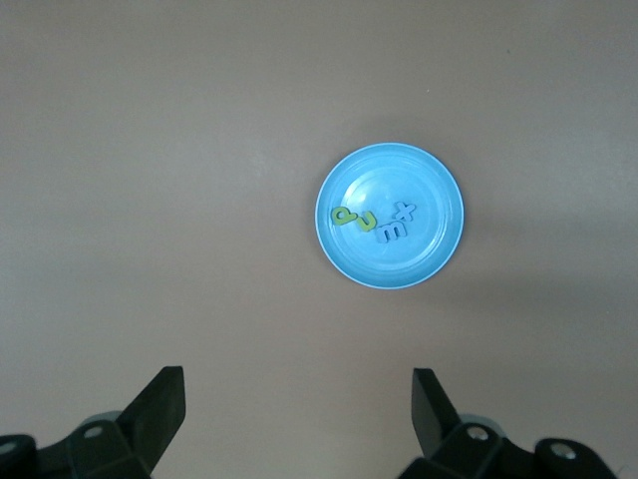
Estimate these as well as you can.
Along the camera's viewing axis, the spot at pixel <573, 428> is 55 cm out.
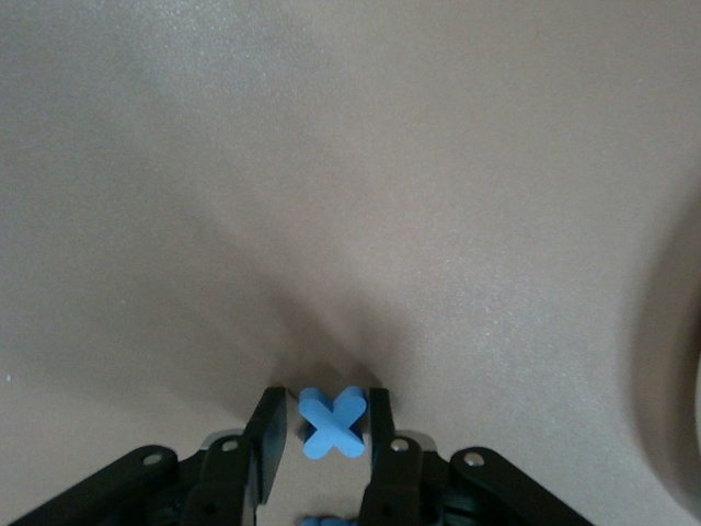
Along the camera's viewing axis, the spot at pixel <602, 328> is 16 cm out.
